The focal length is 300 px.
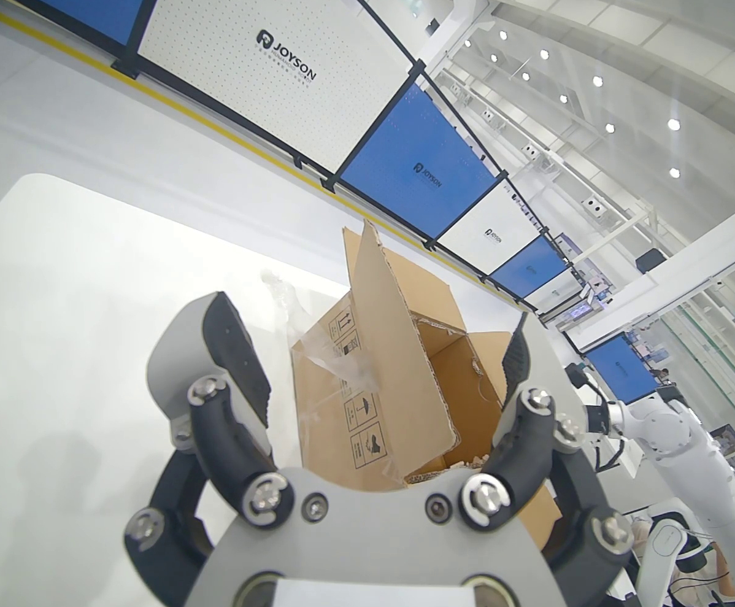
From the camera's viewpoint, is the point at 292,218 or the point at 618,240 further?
the point at 618,240

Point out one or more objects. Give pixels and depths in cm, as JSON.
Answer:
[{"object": "box", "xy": [321, 408], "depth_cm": 39.5}]

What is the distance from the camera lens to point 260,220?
1.71m

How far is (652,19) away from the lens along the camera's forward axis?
3648 millimetres

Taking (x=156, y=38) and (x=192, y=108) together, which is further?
(x=192, y=108)

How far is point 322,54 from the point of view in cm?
186.8

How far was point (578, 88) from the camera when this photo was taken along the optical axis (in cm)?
518.2

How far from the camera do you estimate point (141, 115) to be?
1.52 m

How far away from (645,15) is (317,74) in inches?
226.84

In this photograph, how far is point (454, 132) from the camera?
2.49m

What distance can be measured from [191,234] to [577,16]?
7.11 meters

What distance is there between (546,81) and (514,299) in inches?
180.76

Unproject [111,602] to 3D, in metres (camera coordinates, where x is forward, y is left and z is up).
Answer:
(0.208, 0.204, -0.236)

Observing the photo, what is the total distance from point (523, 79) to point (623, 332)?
5545 millimetres

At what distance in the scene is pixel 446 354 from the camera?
609 millimetres

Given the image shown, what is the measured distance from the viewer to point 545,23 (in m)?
4.82

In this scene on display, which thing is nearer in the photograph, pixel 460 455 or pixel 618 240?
pixel 460 455

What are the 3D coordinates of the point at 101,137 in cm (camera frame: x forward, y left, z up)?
(126.8, 120.7, 75.1)
